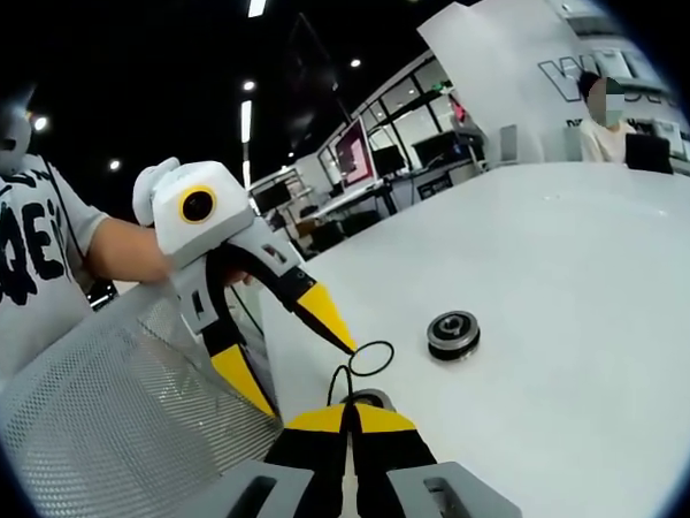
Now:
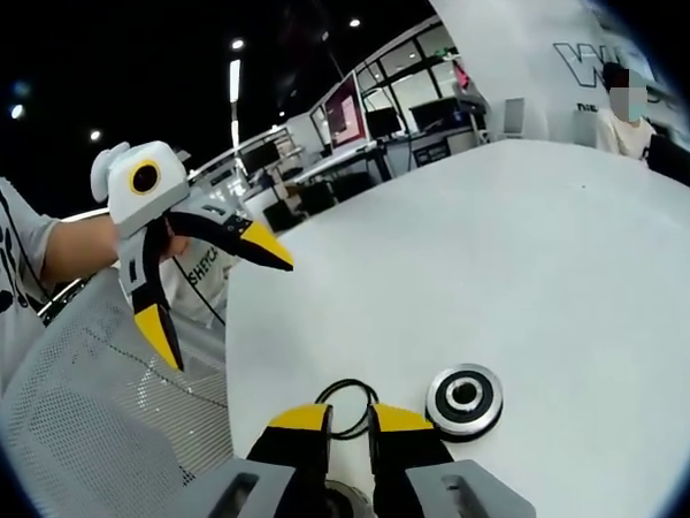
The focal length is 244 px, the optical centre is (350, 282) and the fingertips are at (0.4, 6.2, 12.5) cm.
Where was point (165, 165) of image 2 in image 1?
[222, 190]
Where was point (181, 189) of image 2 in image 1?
[242, 218]
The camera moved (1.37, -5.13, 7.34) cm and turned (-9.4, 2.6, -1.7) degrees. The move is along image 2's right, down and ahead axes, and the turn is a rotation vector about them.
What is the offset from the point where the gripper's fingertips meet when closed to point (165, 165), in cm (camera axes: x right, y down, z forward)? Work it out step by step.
Same point in image 1: (222, 190)
Lens distortion: too large to triangulate
Estimated depth: about 13.6 cm
Right of the camera: about -14.9 cm
Down from the camera: about -9.4 cm
Offset = (right, down, depth) - fingertips = (-14.9, -9.4, 13.6) - (0.4, 6.2, 12.5) = (-15.3, -15.6, 1.1) cm
Is that point where the fingertips would close? no
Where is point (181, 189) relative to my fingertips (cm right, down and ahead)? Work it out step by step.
Same point in image 1: (242, 218)
Lens distortion: too large to triangulate
Estimated depth: about 16.3 cm
Right of the camera: about -14.8 cm
Down from the camera: about -8.1 cm
Offset = (right, down, depth) - fingertips = (-14.8, -8.1, 16.3) - (0.4, 6.2, 12.5) = (-15.2, -14.3, 3.8) cm
Is that point where the fingertips would close? no
